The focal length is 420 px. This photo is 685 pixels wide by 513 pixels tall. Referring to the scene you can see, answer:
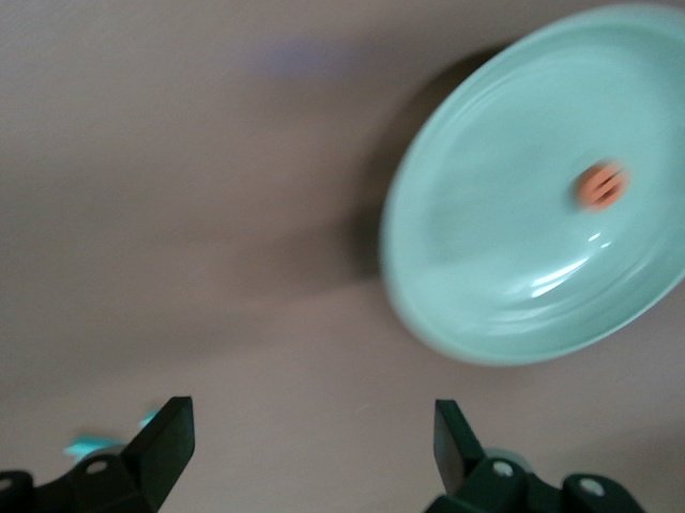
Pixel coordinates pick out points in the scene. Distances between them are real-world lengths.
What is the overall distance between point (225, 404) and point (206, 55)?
0.22 m

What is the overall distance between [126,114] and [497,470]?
0.21 metres

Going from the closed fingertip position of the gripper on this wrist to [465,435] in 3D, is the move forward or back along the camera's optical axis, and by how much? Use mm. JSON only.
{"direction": "back", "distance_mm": 43}

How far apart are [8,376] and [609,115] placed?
0.39 metres

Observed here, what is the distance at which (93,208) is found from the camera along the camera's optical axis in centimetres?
21.6

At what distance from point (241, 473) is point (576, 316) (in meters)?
0.28

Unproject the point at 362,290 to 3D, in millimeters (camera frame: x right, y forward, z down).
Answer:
(11, 260, 20)

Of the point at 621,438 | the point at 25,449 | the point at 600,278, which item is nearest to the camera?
the point at 600,278

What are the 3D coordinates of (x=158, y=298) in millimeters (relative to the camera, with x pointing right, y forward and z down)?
(-111, 245, 24)

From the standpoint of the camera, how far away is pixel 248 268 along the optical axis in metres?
0.24

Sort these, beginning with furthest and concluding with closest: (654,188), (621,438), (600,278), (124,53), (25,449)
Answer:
(621,438) → (25,449) → (600,278) → (654,188) → (124,53)

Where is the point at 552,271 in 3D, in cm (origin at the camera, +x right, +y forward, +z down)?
(13.4, 26.6, 0.9)

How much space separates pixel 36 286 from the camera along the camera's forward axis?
0.763 ft

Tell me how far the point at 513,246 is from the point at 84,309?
26.0 centimetres

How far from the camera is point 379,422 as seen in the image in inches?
12.66

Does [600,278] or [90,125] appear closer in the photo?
[90,125]

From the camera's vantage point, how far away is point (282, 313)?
0.26 metres

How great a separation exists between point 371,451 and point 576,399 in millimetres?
173

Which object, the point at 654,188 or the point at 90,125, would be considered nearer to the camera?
the point at 90,125

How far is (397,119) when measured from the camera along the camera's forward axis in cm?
21.2

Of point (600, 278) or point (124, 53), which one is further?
point (600, 278)

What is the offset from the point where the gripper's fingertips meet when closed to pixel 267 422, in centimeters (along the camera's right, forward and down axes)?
(-4.7, 14.3, 6.3)

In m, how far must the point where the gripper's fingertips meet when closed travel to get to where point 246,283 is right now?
0.11

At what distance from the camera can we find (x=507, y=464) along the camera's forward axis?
0.10m

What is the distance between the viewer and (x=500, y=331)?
0.900 feet

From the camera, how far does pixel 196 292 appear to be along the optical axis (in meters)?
0.25

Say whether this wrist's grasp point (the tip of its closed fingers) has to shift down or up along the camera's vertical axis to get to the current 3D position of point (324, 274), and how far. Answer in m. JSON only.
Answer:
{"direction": "up", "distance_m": 0.050}
